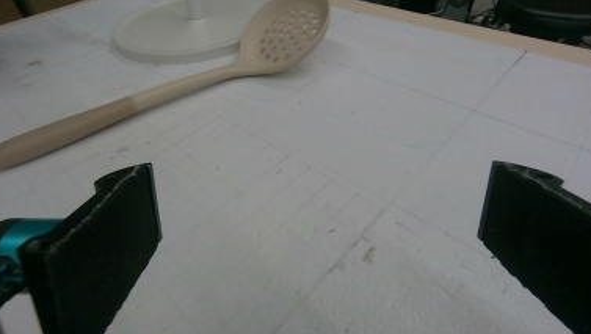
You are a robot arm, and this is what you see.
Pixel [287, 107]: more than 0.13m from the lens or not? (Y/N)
Y
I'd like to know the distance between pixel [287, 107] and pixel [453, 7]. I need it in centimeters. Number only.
159.9
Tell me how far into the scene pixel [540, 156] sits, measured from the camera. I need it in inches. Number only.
9.0
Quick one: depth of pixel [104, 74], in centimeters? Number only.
35.2
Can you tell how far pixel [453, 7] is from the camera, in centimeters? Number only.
154.6
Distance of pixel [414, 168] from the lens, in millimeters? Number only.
227
